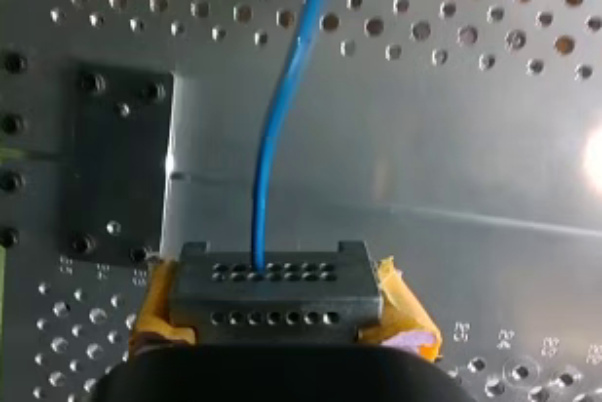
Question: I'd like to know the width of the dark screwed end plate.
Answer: Just about 5.2 centimetres.

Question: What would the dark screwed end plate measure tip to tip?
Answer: Around 9.6 centimetres, longest side.

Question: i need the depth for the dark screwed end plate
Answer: That's 28.8 centimetres.

